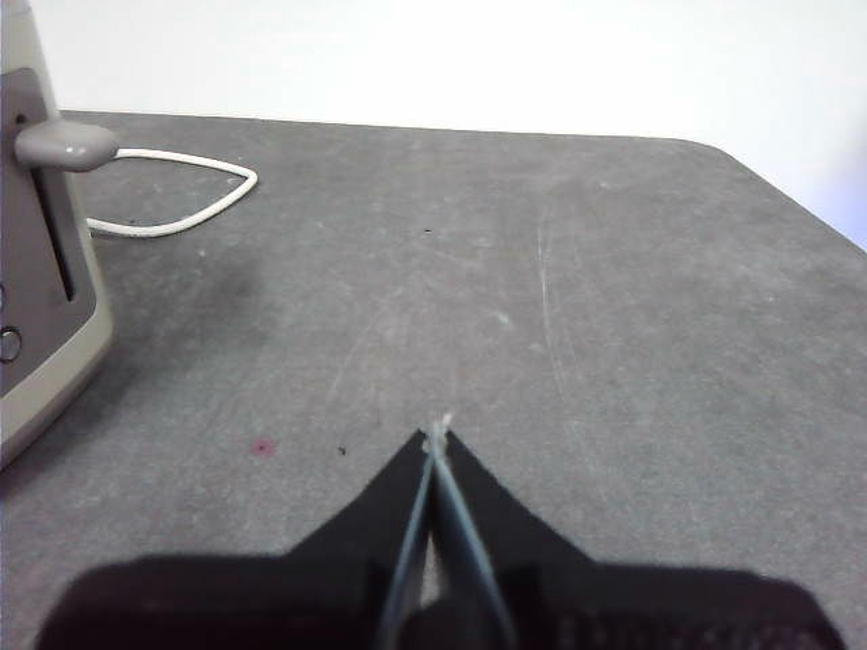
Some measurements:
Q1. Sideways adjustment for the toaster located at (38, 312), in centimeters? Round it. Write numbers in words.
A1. left by sixteen centimetres

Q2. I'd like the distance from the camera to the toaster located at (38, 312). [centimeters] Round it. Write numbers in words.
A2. twenty-five centimetres

